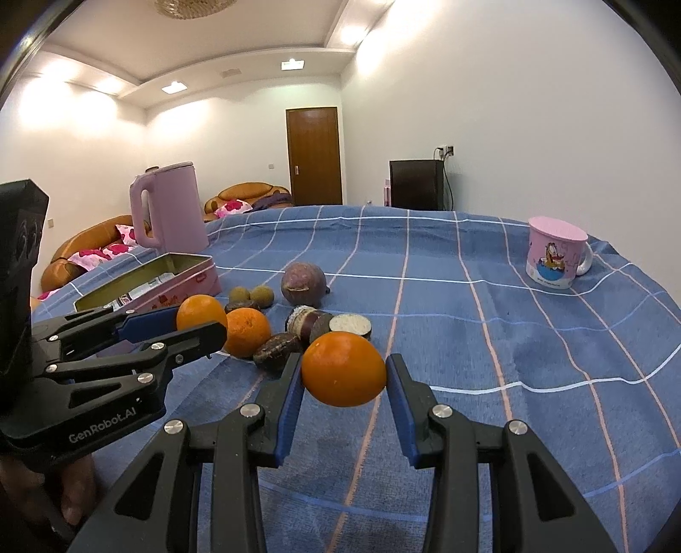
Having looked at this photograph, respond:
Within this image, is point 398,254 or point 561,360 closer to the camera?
point 561,360

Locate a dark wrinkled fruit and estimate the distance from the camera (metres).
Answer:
(276, 345), 0.180 metres

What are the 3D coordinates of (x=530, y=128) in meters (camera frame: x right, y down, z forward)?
(0.859, -0.755, 0.787)

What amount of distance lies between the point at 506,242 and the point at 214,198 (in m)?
4.10

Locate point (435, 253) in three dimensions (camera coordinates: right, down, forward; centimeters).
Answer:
(15.2, -6.5, 41.2)

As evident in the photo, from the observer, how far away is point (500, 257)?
0.38 metres

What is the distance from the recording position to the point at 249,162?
3773 millimetres

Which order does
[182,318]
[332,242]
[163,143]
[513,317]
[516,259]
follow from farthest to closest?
[163,143], [332,242], [516,259], [513,317], [182,318]

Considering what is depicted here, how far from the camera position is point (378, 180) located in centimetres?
287.3

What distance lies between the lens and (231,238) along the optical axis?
0.56 metres

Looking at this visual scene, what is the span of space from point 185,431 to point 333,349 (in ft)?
0.22

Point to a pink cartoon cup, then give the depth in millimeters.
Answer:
(553, 253), 270 millimeters

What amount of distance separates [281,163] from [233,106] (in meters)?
1.42

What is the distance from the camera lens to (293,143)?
151.39 inches

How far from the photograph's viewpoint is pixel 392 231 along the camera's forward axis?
45.1 cm

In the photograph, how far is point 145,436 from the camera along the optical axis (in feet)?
0.39

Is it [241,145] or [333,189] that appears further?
[333,189]

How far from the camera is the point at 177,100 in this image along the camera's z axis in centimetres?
290.4

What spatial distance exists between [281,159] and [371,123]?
1849 millimetres
